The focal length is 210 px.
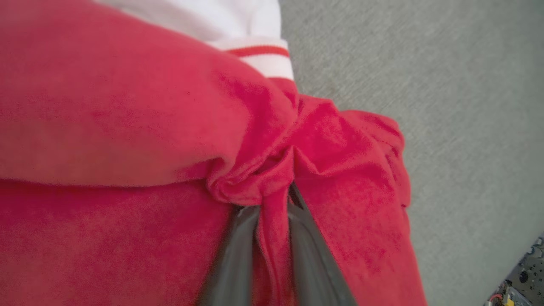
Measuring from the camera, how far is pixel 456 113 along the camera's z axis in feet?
0.496

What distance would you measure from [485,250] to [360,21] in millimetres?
202

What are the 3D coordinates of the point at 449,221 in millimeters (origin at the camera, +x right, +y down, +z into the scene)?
(131, 54, 149)

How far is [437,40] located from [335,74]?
0.089 metres

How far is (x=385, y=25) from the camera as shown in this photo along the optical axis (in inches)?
5.85

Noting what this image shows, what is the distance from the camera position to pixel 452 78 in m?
0.152

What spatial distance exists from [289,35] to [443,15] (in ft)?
0.412

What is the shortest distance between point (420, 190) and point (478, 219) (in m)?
0.059

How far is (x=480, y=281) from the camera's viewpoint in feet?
0.512

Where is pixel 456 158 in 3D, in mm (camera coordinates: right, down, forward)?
(137, 8, 150)

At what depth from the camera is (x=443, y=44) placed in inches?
6.02

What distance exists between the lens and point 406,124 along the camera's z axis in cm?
14.5

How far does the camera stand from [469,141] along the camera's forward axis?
5.99 inches

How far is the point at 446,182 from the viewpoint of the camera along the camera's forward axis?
14.9cm

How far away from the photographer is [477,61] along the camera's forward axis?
15.6cm

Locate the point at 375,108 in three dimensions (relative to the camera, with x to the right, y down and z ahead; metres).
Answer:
(0.072, -0.027, 0.143)

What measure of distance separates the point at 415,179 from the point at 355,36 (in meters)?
0.109
